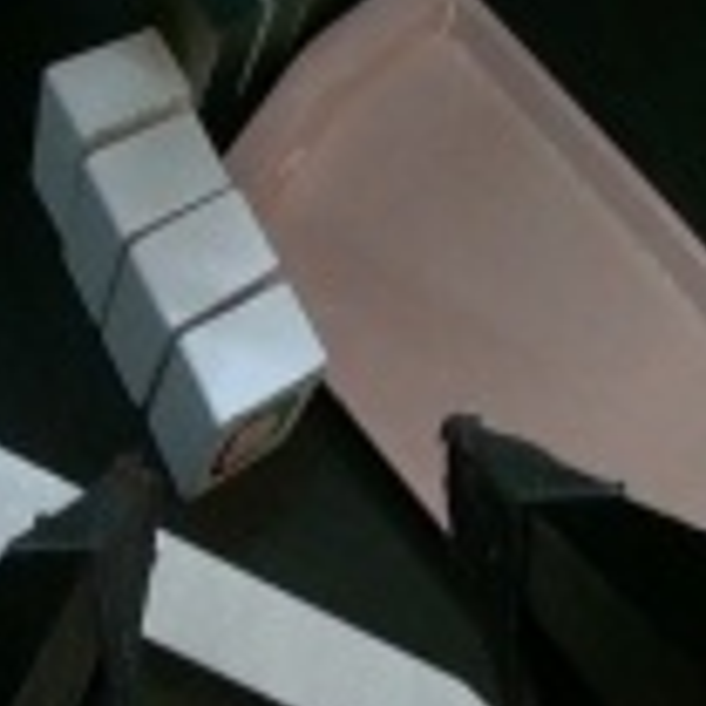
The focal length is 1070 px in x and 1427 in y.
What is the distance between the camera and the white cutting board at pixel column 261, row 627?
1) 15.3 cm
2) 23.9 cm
2
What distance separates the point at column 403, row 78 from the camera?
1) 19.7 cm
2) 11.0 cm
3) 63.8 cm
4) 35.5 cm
4
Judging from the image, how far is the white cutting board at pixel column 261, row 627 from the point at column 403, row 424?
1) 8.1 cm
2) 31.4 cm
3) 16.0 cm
1
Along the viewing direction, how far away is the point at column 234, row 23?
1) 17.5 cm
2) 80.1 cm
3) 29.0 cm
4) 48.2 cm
3
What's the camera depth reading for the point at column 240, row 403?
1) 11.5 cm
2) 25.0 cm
2
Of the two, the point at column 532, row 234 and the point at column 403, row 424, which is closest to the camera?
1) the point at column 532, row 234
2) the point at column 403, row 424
2
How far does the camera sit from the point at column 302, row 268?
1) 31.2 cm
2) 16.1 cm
1
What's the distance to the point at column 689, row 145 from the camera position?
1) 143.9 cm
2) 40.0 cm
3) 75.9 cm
2
